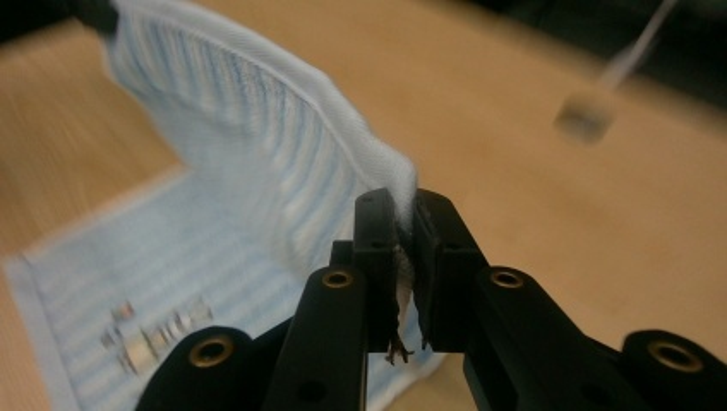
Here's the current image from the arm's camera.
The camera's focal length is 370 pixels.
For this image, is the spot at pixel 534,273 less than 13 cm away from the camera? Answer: no
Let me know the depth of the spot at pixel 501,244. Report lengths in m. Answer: 0.297 m or so.
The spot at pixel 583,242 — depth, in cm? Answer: About 29.7 cm from the camera.
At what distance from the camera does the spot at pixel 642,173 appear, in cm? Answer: Somewhere near 34.0 cm.
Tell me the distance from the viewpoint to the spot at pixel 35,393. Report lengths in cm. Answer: Looks like 23.4 cm.
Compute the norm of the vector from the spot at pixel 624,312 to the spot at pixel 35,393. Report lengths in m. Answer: That's roughly 0.396 m.
